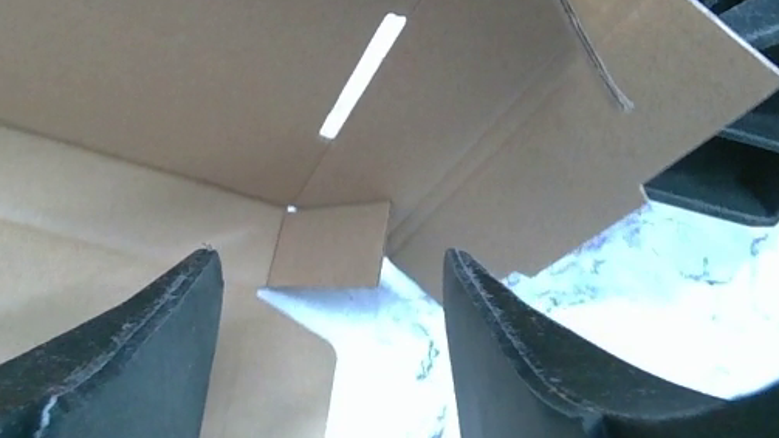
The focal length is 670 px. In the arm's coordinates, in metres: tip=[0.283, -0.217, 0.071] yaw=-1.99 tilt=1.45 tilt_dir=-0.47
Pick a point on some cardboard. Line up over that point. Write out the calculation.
Cardboard: pixel (44, 2)
Going straight down, the gripper lands at: (260, 347)
Offset right in the picture ≈ -0.072 m
Offset up in the picture ≈ 0.053 m
Picture right, in the arm's axes = (cos(yaw), sin(yaw)) = (cos(-1.99), sin(-1.99)) = (-0.407, -0.913)
Picture up, in the arm's axes = (-sin(yaw), cos(yaw)) = (0.913, -0.407)
Move = offset right × picture right + offset up × picture up = -0.072 × (-0.407, -0.913) + 0.053 × (0.913, -0.407) = (0.078, 0.044) m
New position = tip + move = (0.283, -0.217) + (0.078, 0.044) = (0.361, -0.173) m
Length of the move = √(0.078² + 0.044²) = 0.090 m
Lined up to begin with (within 0.02 m)? 0.090 ≥ 0.02, so no
